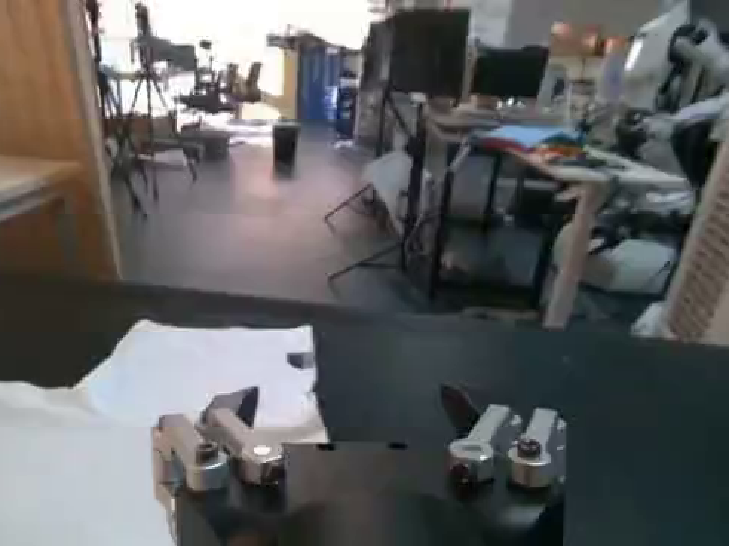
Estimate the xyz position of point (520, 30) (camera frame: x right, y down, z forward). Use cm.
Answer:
(220.9, -346.5, 709.4)

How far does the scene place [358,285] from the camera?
254.1 cm

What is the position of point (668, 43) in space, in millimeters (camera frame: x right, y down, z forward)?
(1478, -1118, 2467)

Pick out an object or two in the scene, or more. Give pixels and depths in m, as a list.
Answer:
- sleeve (208, 364): 0.424 m

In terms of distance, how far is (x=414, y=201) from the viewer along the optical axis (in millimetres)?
2339

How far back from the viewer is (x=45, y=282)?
1.795 feet

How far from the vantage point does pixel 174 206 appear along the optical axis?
142.86 inches

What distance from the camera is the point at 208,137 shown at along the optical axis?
5.28m

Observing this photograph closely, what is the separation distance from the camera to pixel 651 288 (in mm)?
2750

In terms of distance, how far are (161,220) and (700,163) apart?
3144 mm

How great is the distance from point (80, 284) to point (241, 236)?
8.576 ft

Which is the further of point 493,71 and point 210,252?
point 493,71

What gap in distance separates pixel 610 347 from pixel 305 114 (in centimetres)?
642.0

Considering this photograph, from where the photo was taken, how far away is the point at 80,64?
0.90 m

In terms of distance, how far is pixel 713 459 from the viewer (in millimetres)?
375

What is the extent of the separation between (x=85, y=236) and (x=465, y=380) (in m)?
1.02

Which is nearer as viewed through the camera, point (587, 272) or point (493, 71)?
point (587, 272)

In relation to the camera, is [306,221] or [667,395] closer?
[667,395]
